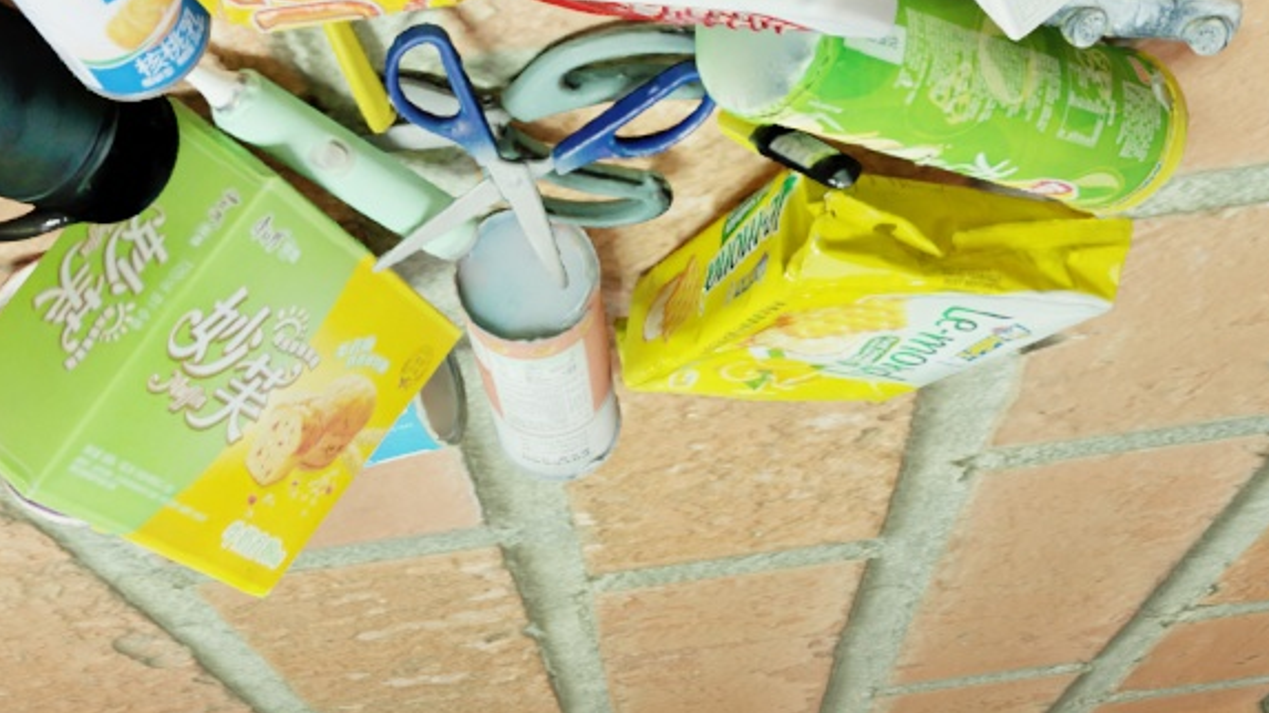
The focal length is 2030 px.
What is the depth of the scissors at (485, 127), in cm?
86.0
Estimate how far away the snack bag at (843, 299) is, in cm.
95.4
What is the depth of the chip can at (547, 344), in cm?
102.3
